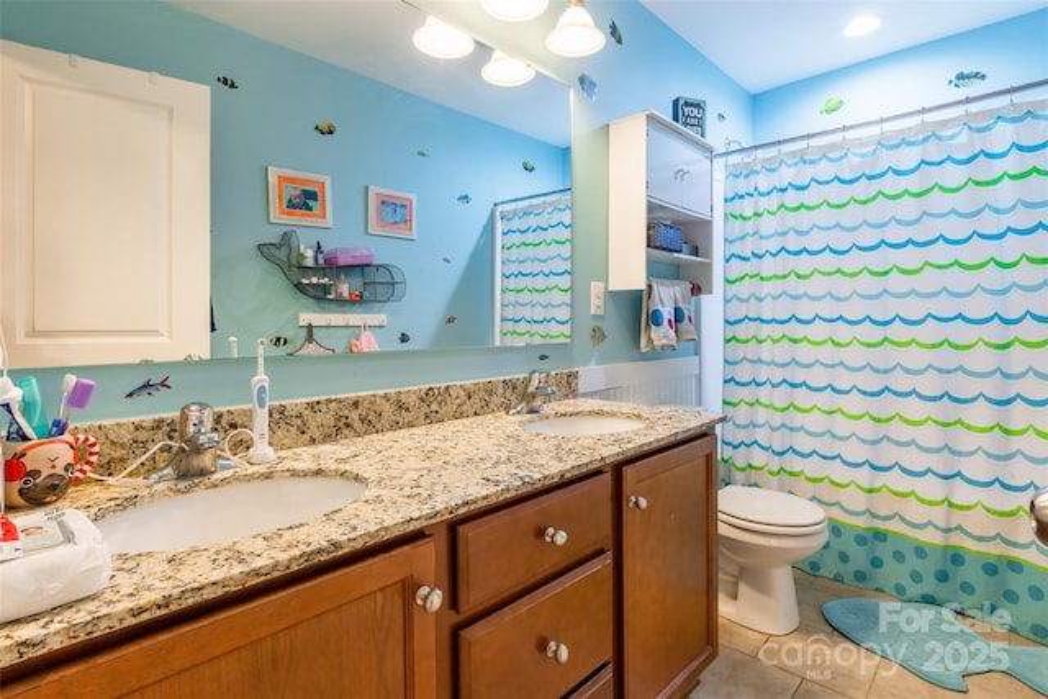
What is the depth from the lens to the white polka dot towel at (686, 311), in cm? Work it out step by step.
Edges: (680, 281), (687, 341)
Real span across the line of sight: about 25.6 cm
Apparent span = sqrt((687 - 680)^2 + (341 - 281)^2) = 60 px
Focal length: about 510 px
Depth = focal length * real span / apparent span = 510 * 25.6 / 60 = 217.6 cm
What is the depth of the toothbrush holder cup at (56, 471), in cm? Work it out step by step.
Edges: (2, 453), (99, 453)
Real span across the line of sight: about 13.9 cm
Apparent span = 99 - 2 = 97 px
Depth = focal length * real span / apparent span = 510 * 13.9 / 97 = 73.1 cm
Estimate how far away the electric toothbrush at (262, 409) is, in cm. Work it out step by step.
Edges: (261, 338), (260, 464)
Real span across the line of sight: about 24.5 cm
Apparent span = sqrt((261 - 260)^2 + (464 - 338)^2) = 126 px
Depth = focal length * real span / apparent span = 510 * 24.5 / 126 = 99.2 cm
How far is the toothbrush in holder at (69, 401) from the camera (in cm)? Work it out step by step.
Edges: (73, 374), (56, 436)
Real span across the line of sight: about 10.4 cm
Apparent span = sqrt((73 - 56)^2 + (436 - 374)^2) = 64 px
Depth = focal length * real span / apparent span = 510 * 10.4 / 64 = 82.9 cm
